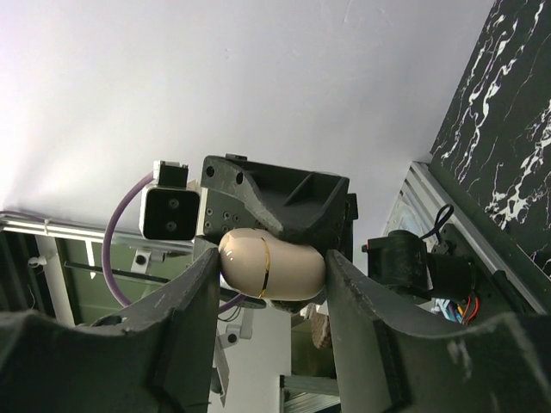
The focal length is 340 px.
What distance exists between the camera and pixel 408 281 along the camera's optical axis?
41.3 centimetres

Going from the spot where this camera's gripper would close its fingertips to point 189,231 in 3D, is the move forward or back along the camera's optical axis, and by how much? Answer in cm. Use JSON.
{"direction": "forward", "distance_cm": 12.1}

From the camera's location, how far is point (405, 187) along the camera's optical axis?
0.731 metres

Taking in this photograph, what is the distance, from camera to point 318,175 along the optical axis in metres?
0.211

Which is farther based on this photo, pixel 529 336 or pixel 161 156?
pixel 161 156

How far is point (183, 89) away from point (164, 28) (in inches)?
4.20

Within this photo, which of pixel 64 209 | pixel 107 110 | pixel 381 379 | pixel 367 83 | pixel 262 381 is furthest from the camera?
pixel 262 381

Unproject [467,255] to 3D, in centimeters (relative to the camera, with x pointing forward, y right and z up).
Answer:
(47.2, 26.7, -6.5)

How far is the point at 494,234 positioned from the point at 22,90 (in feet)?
2.820

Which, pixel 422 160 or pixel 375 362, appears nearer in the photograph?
pixel 375 362

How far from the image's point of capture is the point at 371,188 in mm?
746

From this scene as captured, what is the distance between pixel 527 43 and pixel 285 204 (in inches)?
18.24

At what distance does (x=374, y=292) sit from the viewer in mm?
93

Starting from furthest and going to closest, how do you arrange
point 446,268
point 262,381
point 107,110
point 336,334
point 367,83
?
point 262,381 > point 107,110 > point 367,83 > point 446,268 > point 336,334

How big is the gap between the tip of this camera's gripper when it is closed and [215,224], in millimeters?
108

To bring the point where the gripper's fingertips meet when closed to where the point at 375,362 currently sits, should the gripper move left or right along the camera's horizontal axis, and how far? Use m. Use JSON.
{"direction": "right", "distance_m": 0.022}

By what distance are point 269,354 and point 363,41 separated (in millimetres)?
2356

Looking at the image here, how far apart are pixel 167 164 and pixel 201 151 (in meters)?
0.466

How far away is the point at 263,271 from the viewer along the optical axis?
0.127m

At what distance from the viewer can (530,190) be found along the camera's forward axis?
1.290 feet

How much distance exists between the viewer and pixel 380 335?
6.5 centimetres

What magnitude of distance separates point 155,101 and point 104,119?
118mm

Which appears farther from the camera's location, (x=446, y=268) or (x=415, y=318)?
(x=446, y=268)

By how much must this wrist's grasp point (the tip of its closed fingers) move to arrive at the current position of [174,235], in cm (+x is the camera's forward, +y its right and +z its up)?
(11.6, -8.1, -0.1)

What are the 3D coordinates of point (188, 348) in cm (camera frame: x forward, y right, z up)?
(8.3, -2.2, -3.4)

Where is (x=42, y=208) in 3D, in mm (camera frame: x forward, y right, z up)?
(806, -571, 4)

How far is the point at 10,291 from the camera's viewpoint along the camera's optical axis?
8.338ft
